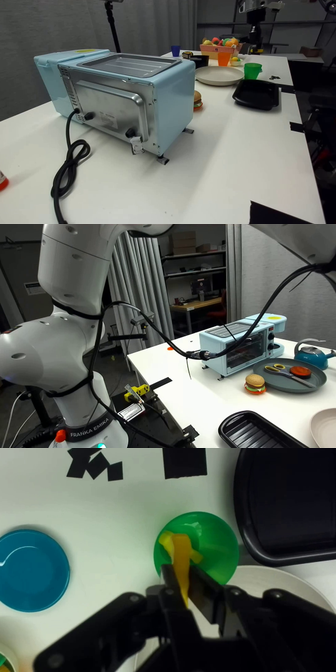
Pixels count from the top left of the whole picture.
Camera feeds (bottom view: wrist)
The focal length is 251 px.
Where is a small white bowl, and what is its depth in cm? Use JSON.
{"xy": [12, 655], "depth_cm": 29.2}
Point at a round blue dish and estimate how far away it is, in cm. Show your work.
Position in the image: (27, 570)
Endpoints: (27, 529), (27, 612)
Size in pixels = 612 - 529 = 83 px
Physical size ~ 9.8 cm
Distance = focal length * physical size / size in pixels = 251 * 9.8 / 83 = 29.6 cm
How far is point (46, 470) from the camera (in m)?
0.292
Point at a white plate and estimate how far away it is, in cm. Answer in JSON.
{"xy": [281, 581], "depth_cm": 29.3}
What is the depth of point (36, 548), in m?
0.294
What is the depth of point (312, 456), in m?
0.289
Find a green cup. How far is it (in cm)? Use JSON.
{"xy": [215, 539], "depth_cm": 25.2}
